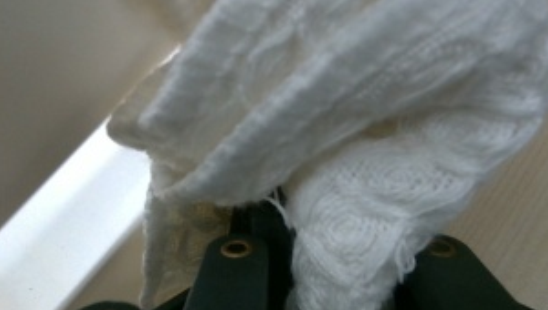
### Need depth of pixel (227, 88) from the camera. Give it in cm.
Maybe 6.8 cm.

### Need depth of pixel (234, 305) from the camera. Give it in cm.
Maybe 6.0 cm.

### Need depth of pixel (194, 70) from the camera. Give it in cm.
Maybe 6.7 cm.

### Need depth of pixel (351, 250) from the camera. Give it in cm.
Maybe 6.8 cm.

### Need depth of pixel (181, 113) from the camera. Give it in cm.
Maybe 7.2 cm.

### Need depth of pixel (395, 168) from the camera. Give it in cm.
Maybe 6.8 cm.

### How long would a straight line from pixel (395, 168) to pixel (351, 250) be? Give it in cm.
It comes to 1.6 cm.

